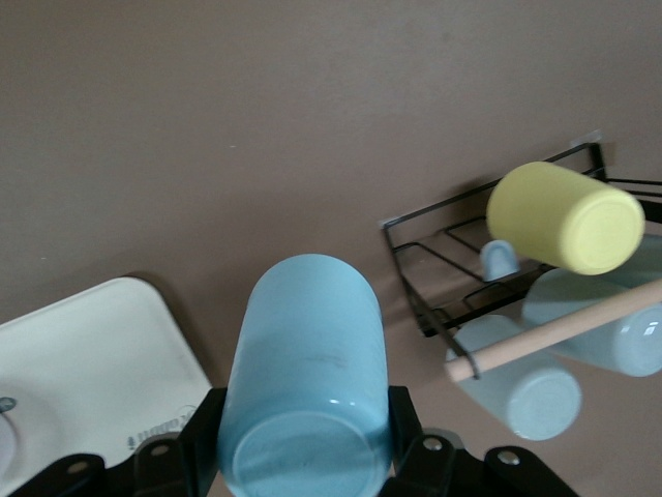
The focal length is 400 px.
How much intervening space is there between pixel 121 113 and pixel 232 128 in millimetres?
97

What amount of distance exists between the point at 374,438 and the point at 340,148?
0.30 m

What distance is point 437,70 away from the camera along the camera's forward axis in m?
0.37

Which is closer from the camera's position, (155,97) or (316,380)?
(316,380)

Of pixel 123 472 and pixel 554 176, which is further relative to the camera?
pixel 554 176

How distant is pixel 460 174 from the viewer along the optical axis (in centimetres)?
39.6

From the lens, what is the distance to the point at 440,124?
1.254ft

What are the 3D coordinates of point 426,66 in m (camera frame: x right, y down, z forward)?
(0.085, -0.171, 0.367)

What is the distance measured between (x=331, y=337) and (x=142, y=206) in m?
0.29

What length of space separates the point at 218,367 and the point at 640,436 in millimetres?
528

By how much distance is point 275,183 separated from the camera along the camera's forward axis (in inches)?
14.99

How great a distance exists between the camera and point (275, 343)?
0.489 ft

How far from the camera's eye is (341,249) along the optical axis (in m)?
0.40

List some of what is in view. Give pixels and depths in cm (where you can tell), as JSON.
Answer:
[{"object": "black wire rack", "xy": [414, 254]}, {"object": "light blue cup", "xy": [306, 362], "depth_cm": 13.7}]

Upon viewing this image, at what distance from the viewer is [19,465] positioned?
42.5 centimetres

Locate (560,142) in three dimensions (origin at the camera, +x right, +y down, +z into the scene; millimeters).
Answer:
(226, -111, 398)

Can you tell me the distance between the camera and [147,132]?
35.8 centimetres

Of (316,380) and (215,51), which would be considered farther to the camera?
(215,51)
